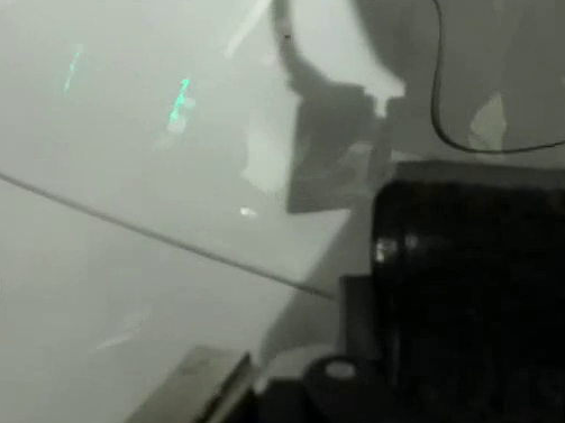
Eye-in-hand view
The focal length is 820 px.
Calculate the distance from pixel <343, 237> to pixel <322, 389>.
A. 0.169 metres
B. 0.320 metres
A
Pixel <472, 31> — depth?
A. 2.763 metres
B. 1.367 metres
C. 0.335 metres
D. 0.677 metres
C
ok so pixel <322, 389> and pixel <182, 111>, which one is further away from the camera in this shot
A. pixel <182, 111>
B. pixel <322, 389>
A
How far does pixel <472, 31> sit from pixel <114, 135>?
A. 0.714 metres
B. 0.327 metres
C. 0.150 metres
D. 1.559 metres
C
Measure how far pixel <66, 386> and pixel <182, 111> are from each other.
A. 0.105 metres
B. 0.051 metres
C. 0.012 metres
D. 0.025 metres
A
Let me know the depth of pixel <114, 135>.
A. 0.082 metres
B. 0.154 metres
C. 0.291 metres
D. 0.550 metres
C
how far away is pixel <115, 341> from the camera in this shot
A. 0.149 metres
B. 0.258 metres
C. 0.085 metres
B
Depth to pixel <66, 386>, please.
A. 0.251 metres
B. 0.179 metres
A
